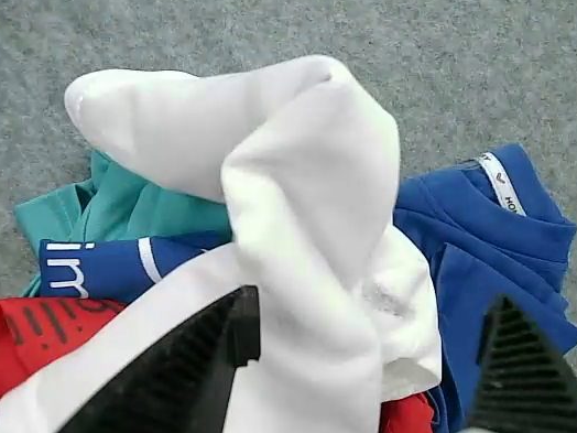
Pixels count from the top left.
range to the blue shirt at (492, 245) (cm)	24.7
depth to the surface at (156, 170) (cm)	18.8
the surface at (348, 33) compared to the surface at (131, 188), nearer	surface at (131, 188)
